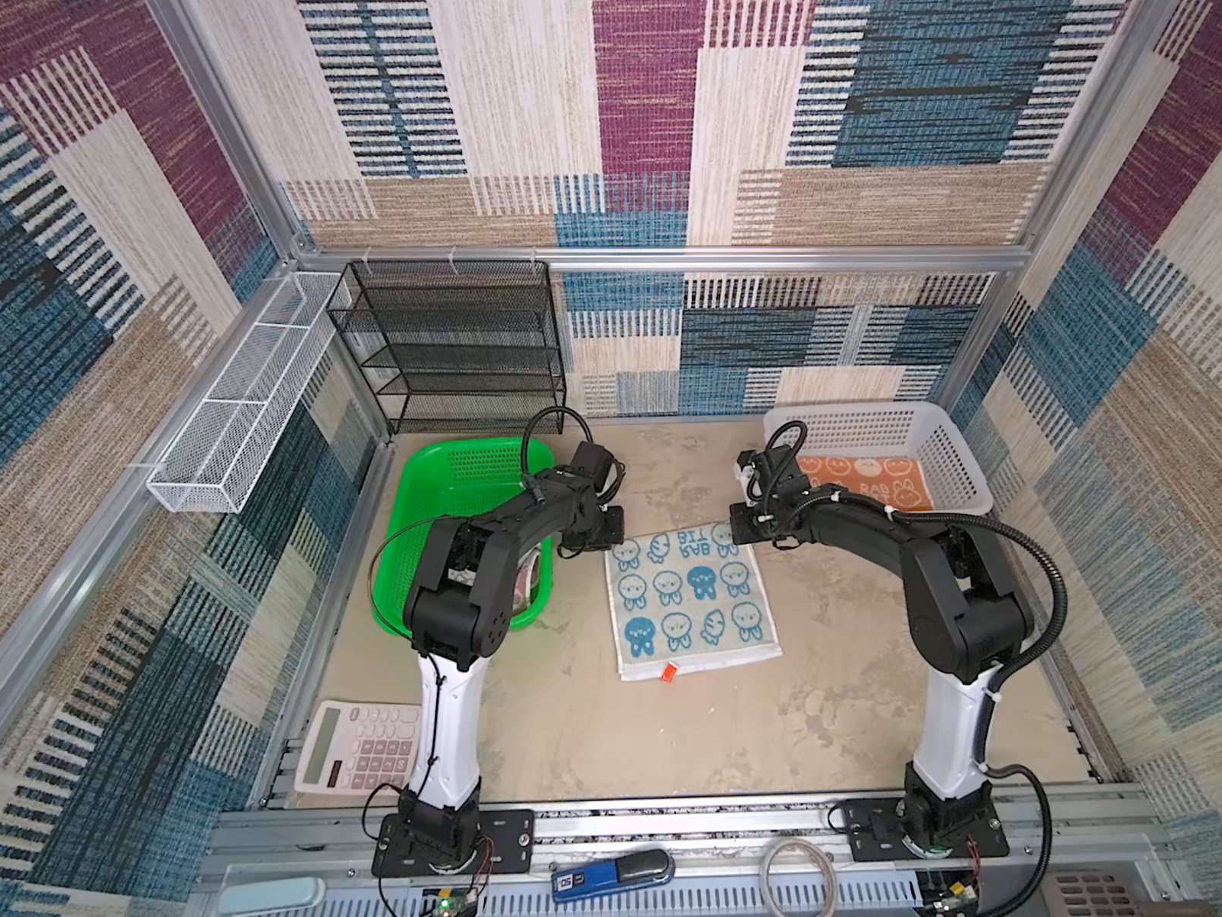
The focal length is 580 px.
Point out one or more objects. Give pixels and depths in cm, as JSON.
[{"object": "black wire mesh shelf", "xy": [450, 345], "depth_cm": 111.6}, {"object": "white wire mesh tray", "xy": [218, 456], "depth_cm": 71.9}]
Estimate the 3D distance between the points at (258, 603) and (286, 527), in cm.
12.7
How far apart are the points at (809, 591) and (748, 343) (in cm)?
48.4
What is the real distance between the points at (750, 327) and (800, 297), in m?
0.104
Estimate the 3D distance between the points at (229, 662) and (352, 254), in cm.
63.9
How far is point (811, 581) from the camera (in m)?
0.986
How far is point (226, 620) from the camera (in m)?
0.796
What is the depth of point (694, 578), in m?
0.984
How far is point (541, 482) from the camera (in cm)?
75.4
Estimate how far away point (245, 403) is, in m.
0.782
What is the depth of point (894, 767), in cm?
81.3
